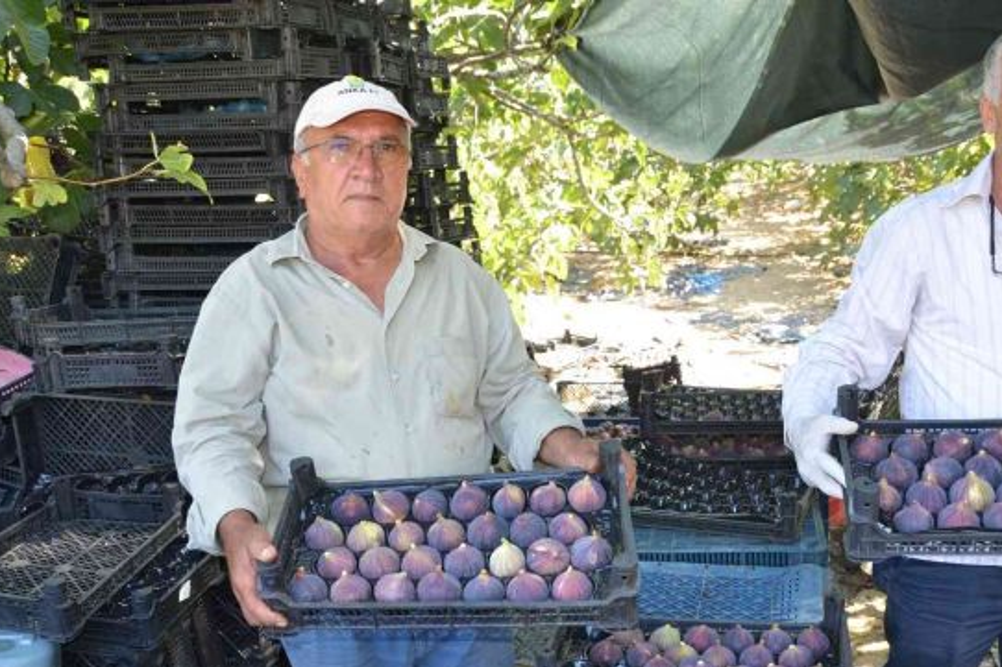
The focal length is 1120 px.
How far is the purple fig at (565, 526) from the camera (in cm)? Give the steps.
Edges: (550, 537), (581, 517)
Real span ≈ 7.1 cm
Apparent span = √((581 - 550)² + (537 - 517)²) = 37 px
Depth = focal length × real span / apparent span = 1120 × 7.1 / 37 = 214.9 cm
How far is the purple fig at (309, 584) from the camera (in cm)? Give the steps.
Edges: (289, 586), (328, 586)
Real span ≈ 6.9 cm
Apparent span = 328 - 289 = 39 px
Depth = focal length × real span / apparent span = 1120 × 6.9 / 39 = 198.2 cm
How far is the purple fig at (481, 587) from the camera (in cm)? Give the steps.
Edges: (463, 588), (505, 588)
Real span ≈ 7.5 cm
Apparent span = 505 - 463 = 42 px
Depth = focal length × real span / apparent span = 1120 × 7.5 / 42 = 200.0 cm
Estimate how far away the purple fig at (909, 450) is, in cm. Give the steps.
Edges: (892, 439), (928, 457)
Real span ≈ 8.4 cm
Apparent span = √((928 - 892)² + (457 - 439)²) = 40 px
Depth = focal length × real span / apparent span = 1120 × 8.4 / 40 = 235.2 cm
